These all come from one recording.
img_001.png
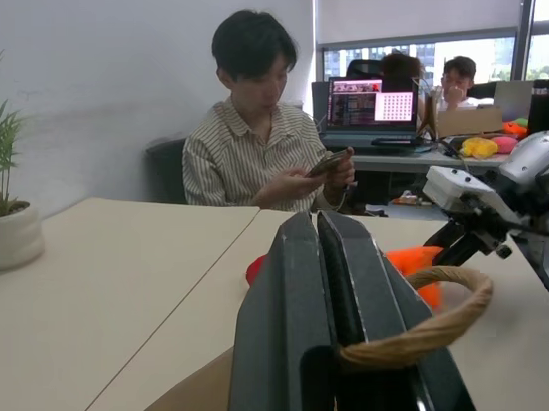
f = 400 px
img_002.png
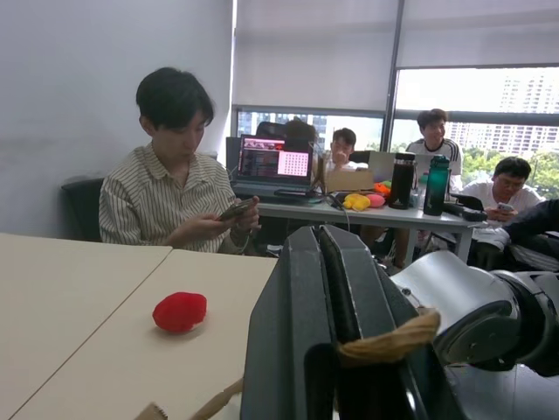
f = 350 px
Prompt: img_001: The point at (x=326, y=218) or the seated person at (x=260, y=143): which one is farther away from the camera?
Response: the seated person at (x=260, y=143)

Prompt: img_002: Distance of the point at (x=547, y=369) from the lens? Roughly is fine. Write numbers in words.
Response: twenty-six centimetres

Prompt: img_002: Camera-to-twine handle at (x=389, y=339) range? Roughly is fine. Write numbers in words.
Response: six centimetres

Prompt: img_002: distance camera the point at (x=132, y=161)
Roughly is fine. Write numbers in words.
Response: ninety-nine centimetres

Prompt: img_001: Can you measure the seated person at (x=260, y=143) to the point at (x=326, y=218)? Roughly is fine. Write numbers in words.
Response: ninety-seven centimetres

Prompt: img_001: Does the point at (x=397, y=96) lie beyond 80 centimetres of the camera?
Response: yes

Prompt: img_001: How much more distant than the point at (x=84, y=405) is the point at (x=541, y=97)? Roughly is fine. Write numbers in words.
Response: seventy-nine centimetres

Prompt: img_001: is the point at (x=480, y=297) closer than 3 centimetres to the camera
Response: no

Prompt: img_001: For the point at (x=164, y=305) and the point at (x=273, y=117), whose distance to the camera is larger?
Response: the point at (x=273, y=117)

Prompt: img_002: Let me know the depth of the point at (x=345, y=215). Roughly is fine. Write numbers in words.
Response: one hundred twenty-six centimetres

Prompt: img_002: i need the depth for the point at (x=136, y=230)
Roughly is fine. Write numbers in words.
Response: ninety-seven centimetres

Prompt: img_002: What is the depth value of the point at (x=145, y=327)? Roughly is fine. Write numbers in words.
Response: forty-seven centimetres

